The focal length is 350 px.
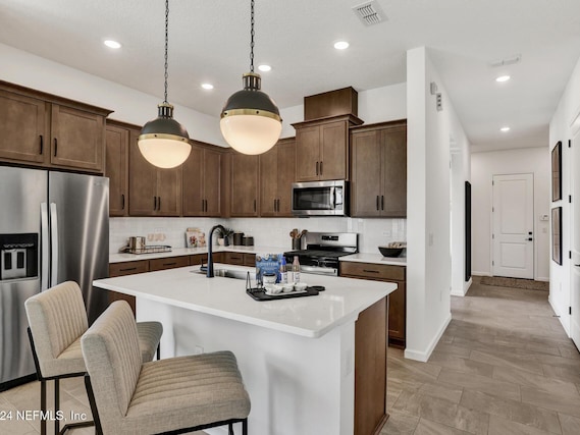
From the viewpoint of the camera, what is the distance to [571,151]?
3.75m

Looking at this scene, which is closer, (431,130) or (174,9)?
(174,9)

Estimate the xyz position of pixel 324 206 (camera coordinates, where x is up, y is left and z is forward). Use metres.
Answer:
(0.14, -0.42, 4.23)

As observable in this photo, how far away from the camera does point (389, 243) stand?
4079 millimetres

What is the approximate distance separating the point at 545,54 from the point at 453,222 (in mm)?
3233

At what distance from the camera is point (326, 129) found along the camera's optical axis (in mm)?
4253

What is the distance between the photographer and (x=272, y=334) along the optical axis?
1887 millimetres

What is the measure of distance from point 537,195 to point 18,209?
858cm

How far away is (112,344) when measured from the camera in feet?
4.13

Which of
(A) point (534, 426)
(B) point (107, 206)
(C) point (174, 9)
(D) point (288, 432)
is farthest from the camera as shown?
(B) point (107, 206)

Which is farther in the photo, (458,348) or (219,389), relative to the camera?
(458,348)

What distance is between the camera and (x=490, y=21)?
109 inches

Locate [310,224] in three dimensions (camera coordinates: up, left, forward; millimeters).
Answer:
(-101, -292, 4915)

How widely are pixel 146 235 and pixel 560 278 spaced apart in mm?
5445

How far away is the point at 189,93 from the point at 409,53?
276 centimetres

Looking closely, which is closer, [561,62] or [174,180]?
[561,62]

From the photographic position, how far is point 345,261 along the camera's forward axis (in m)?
3.83

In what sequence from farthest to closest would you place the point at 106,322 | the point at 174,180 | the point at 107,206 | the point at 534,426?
1. the point at 174,180
2. the point at 107,206
3. the point at 534,426
4. the point at 106,322

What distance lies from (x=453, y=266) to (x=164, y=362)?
5.55 meters

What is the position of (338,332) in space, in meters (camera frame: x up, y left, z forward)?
(-0.53, -0.23, 1.61)

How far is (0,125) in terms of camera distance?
2.89 meters

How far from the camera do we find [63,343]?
191 centimetres

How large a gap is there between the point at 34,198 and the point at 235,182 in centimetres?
274
